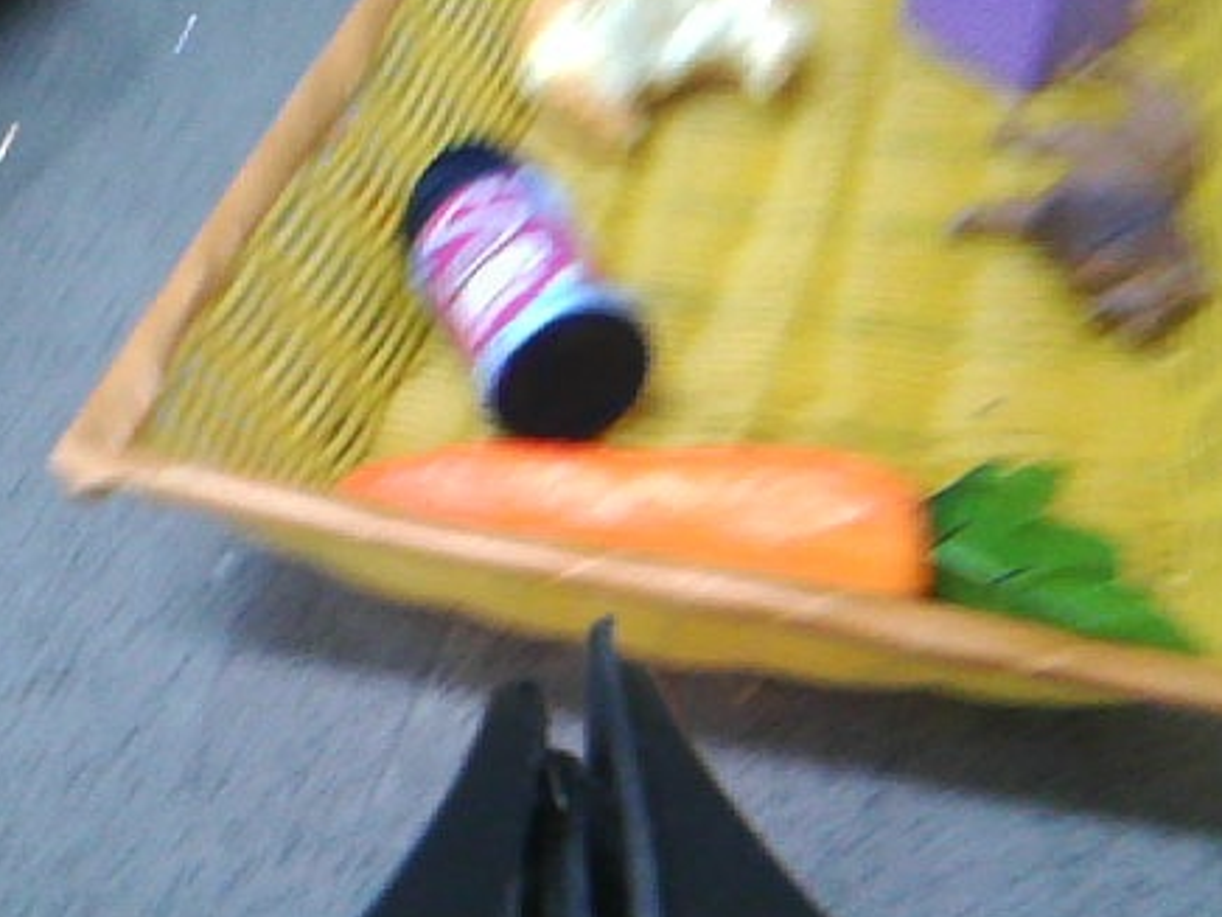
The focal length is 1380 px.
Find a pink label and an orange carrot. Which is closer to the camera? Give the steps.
Pink label: pixel (494, 245), depth ≈ 36.1 cm
Orange carrot: pixel (814, 517), depth ≈ 30.7 cm
Comparison: 30.7 < 36.1
Answer: orange carrot
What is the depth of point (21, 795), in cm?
30.8
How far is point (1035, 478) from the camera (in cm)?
31.5
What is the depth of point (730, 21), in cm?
47.0
